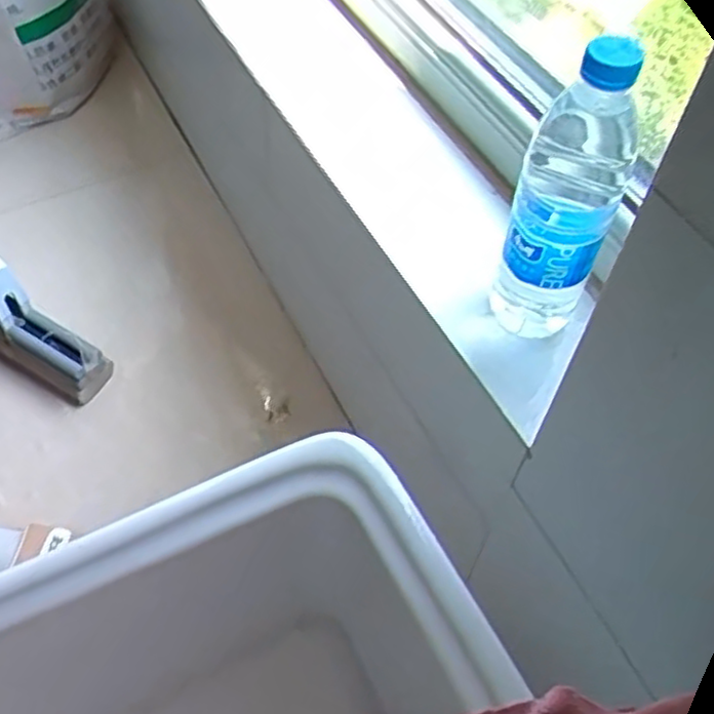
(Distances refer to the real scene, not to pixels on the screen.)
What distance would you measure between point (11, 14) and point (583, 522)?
1058 mm

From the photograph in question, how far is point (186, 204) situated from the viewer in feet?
3.910

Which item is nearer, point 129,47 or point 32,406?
point 32,406

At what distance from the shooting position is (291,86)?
0.949 m

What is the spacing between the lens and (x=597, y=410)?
17.92 inches

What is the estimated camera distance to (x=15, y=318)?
0.903 m

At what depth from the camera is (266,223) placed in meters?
0.935

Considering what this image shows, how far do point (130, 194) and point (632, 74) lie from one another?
1032 mm

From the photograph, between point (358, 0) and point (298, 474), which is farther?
point (358, 0)

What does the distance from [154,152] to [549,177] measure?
925 millimetres

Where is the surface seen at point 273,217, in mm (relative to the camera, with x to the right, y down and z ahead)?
(-101, -168, 893)

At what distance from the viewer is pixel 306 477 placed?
1.219 feet

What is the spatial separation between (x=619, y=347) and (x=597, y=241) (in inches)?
3.84

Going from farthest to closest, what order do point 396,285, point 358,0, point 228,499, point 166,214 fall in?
1. point 166,214
2. point 358,0
3. point 396,285
4. point 228,499

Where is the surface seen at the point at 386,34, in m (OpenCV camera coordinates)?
(0.029, -0.325, 0.741)

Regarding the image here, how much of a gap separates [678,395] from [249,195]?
66.0 cm

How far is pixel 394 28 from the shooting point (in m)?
0.728

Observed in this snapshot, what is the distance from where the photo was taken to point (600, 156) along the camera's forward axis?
1.510ft

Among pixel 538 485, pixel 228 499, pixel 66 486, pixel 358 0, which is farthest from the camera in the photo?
pixel 66 486

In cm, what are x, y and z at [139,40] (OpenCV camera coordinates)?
(-36.5, -52.9, 122.7)

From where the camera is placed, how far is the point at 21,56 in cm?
111.4

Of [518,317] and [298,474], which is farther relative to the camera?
[518,317]

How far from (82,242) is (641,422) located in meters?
1.088
